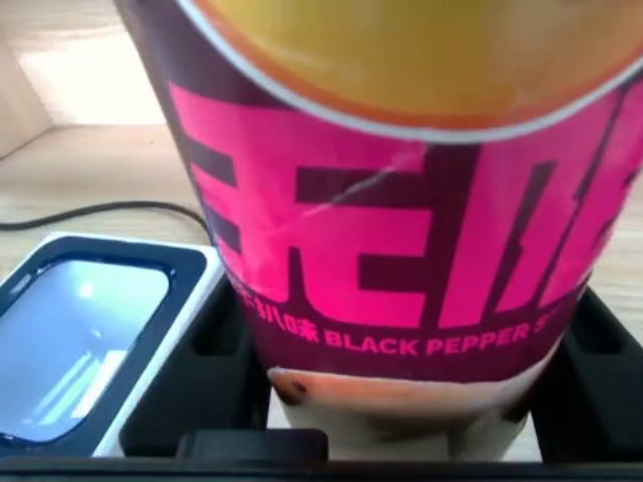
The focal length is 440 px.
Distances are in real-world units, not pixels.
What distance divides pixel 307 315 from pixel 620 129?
0.148 ft

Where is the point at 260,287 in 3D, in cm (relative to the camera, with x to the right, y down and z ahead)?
(-0.9, 0.7, 6.5)

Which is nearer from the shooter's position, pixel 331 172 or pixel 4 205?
pixel 331 172

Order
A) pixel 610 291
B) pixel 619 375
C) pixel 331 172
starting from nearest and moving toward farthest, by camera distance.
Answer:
pixel 331 172, pixel 619 375, pixel 610 291

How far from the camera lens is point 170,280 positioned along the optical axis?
18.2cm

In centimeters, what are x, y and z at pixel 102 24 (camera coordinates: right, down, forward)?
(-19.6, -19.5, 41.4)

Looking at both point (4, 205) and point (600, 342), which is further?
point (4, 205)

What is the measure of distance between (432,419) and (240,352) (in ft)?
0.122

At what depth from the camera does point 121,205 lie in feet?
1.158

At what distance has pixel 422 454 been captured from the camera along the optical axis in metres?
0.083

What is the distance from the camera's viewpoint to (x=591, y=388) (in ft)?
0.236

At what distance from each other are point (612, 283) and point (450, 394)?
20.5cm

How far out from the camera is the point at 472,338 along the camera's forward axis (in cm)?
6.2

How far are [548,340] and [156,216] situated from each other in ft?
1.028

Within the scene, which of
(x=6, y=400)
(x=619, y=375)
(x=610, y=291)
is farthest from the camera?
(x=610, y=291)

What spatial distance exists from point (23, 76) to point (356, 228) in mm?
549

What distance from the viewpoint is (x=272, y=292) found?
0.211 feet

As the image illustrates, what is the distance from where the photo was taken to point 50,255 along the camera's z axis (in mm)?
201

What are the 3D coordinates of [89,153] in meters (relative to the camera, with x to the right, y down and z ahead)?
(-0.223, -0.085, 0.445)

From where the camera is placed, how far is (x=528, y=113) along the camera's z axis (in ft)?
0.134

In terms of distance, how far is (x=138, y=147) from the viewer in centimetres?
43.9

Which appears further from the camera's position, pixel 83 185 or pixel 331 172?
pixel 83 185

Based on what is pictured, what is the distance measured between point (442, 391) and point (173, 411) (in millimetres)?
44
